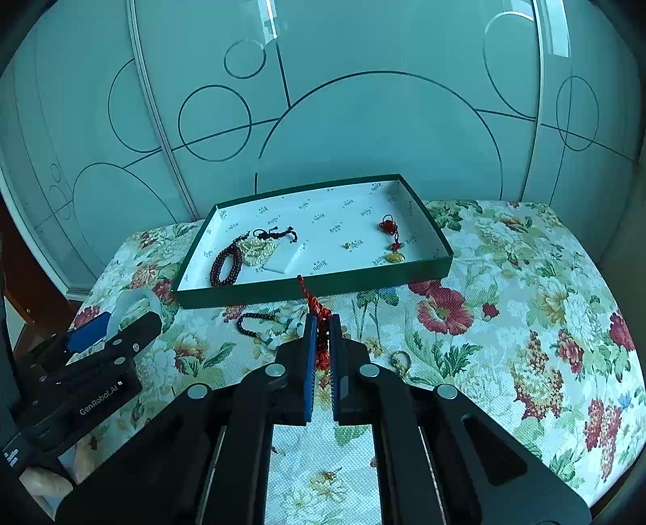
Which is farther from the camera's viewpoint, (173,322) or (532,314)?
(173,322)

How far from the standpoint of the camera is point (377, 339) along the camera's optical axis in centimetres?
22.5

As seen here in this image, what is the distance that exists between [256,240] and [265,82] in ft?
0.84

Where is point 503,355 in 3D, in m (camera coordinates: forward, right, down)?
(0.181, 0.174, 0.092)

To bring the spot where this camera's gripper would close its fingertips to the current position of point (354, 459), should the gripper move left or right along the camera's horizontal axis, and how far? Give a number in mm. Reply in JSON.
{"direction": "right", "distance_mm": 23}

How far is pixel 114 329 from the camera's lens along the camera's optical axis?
0.16 m

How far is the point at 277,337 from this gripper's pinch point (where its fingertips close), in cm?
12.9

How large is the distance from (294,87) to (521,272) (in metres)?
0.42

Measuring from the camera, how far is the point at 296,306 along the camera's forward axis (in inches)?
10.60

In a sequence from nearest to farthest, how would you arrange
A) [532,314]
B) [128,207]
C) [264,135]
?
[532,314] → [264,135] → [128,207]

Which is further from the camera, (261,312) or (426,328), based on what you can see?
(261,312)

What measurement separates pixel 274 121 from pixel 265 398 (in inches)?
15.95

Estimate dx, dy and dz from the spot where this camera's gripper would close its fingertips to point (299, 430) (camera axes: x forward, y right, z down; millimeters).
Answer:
(40, -21, 103)

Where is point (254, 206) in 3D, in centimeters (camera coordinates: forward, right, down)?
(42.0, -12.0, -9.4)

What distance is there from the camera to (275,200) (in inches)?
16.33

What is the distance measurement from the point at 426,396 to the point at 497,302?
226 mm

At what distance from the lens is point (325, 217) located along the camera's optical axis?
385mm

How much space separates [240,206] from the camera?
1.369ft

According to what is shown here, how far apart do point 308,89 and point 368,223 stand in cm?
23.1

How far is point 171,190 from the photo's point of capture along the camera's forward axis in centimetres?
45.6

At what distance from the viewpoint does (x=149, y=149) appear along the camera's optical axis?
1.266ft

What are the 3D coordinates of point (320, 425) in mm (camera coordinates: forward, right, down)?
(172, -2, 134)

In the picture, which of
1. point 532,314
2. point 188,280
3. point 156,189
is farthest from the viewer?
point 156,189

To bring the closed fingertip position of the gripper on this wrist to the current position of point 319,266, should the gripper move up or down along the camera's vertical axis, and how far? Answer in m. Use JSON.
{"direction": "up", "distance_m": 0.029}

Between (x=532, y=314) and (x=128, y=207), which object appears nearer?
(x=532, y=314)

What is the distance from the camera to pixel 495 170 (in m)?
0.37

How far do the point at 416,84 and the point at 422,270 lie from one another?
11.43 inches
